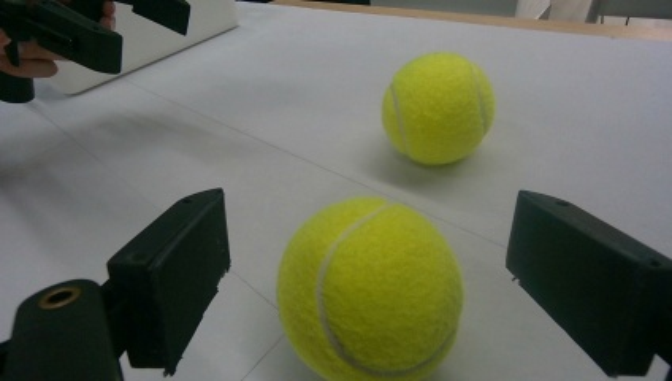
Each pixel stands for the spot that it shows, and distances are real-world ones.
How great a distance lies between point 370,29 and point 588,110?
276 millimetres

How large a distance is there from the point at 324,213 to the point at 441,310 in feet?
0.171

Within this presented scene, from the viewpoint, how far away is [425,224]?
12.2 centimetres

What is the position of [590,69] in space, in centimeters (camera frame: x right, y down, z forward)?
(21.9, -10.4, 29.4)

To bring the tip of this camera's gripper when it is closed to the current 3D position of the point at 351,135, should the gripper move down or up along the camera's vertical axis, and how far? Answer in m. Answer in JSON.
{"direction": "up", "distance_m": 0.048}

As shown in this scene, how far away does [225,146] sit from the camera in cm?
27.7

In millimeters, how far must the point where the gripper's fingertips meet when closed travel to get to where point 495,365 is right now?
85

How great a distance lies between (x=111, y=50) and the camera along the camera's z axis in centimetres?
18.3

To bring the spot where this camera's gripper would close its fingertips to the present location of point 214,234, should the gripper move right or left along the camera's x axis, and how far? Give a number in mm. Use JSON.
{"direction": "left", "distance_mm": 39}

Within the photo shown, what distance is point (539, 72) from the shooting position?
30.0 centimetres

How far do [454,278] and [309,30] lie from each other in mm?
434

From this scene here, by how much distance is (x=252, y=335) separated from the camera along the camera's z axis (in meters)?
0.156

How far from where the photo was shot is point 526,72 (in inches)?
11.94

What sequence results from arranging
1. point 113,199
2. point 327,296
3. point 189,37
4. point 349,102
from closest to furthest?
point 327,296, point 113,199, point 349,102, point 189,37

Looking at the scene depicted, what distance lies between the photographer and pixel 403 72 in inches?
7.86

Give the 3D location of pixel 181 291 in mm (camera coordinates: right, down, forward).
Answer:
(-32, 21, 70)

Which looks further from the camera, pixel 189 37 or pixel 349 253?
pixel 189 37

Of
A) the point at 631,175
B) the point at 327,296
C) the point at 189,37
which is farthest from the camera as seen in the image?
the point at 189,37

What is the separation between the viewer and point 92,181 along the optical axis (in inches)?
10.40

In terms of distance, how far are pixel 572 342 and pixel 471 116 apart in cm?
11.6

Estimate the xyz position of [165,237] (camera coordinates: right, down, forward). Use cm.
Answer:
(-3.4, 1.0, 7.0)

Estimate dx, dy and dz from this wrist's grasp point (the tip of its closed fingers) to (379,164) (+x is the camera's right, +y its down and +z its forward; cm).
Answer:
(2.1, -2.4, 12.3)

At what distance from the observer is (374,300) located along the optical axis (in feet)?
0.347

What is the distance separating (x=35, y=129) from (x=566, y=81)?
49.8 centimetres

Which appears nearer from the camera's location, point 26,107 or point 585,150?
point 585,150

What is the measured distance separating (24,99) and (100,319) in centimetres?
30.0

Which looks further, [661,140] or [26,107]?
[26,107]
